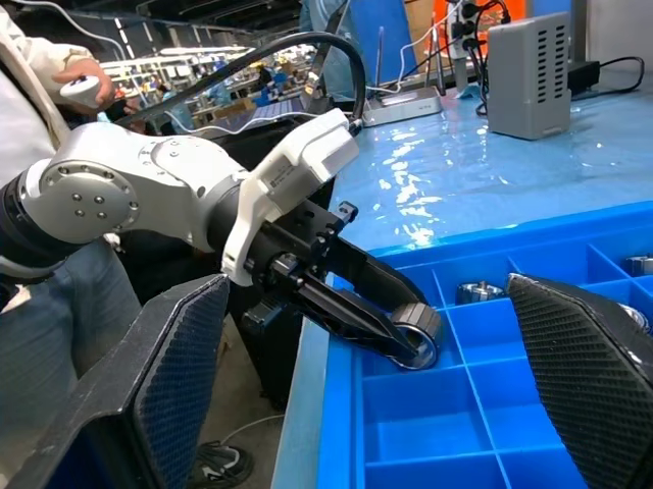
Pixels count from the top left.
**Going by depth from the camera, is the grey box at (530, 74) the nearer one relative to the spot at (389, 255)? Write 1 for yes and 0 for no.**
0

**i need the depth for the spot at (530, 147)**
61.6 cm.

**Is the spot at (535, 212) further back in the scene than the spot at (308, 276)? Write 1 for yes and 0 for no.**
1

**What depth does the camera see the spot at (264, 247) at?**
21.3 cm.

**From this vantage point, how far off is the spot at (113, 254)?**
77.6 cm.

**what is distance of the spot at (366, 310) to the camera**
20.5 cm.

